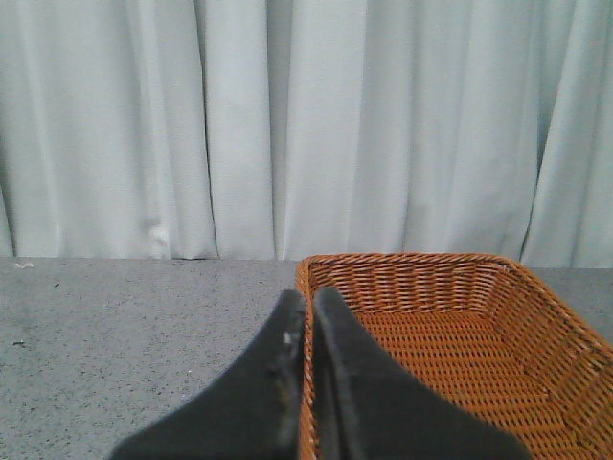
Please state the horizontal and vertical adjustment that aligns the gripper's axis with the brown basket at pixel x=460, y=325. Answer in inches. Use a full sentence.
To line the gripper up with the brown basket at pixel x=460, y=325 in its own frame, it should move 6.5 in right and 8.4 in down.

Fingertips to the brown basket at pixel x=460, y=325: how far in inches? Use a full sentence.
The brown basket at pixel x=460, y=325 sits 16.6 in from the gripper's fingertips.

